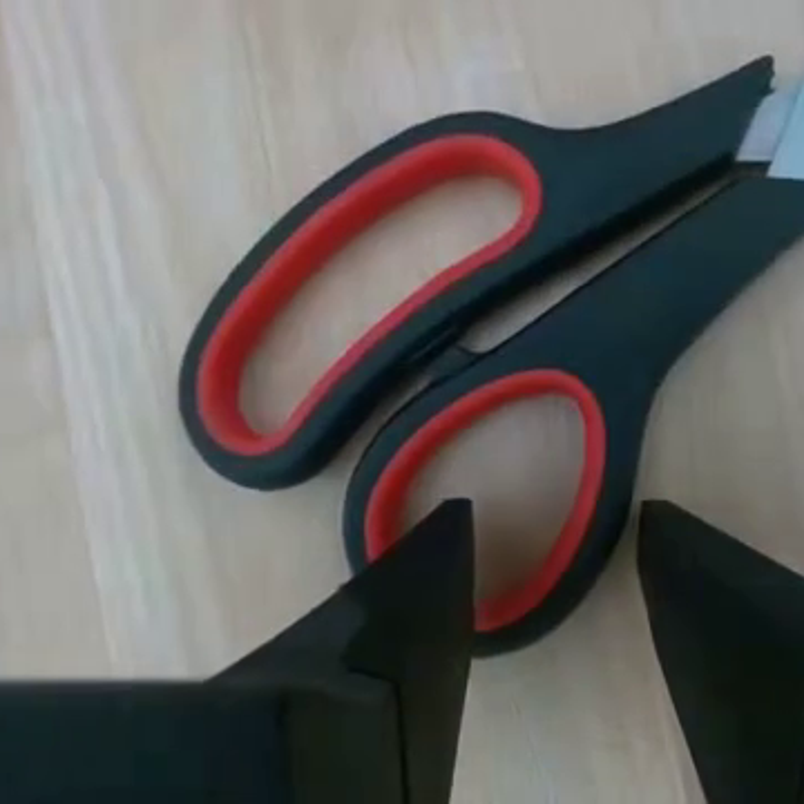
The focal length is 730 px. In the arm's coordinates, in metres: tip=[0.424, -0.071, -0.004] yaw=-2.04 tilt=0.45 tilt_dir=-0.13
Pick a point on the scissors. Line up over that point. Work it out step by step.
Scissors: pixel (785, 141)
Spot straight below the gripper: (561, 535)
Offset right in the picture: about 0.032 m
Offset up in the picture: about 0.056 m
Picture right, in the arm's axes = (cos(yaw), sin(yaw)) = (cos(-2.04), sin(-2.04)) = (-0.452, -0.892)
Picture up, in the arm's axes = (-sin(yaw), cos(yaw)) = (0.892, -0.452)
Move = offset right * picture right + offset up * picture up = 0.032 * (-0.452, -0.892) + 0.056 * (0.892, -0.452) = (0.035, -0.054) m
Goal = tip + move = (0.424, -0.071) + (0.035, -0.054) = (0.459, -0.125) m
Distance to move = sqrt(0.035^2 + (-0.054)^2) = 0.064 m
Lined up to begin with (within 0.02 m)? 0.064 >= 0.02, so no
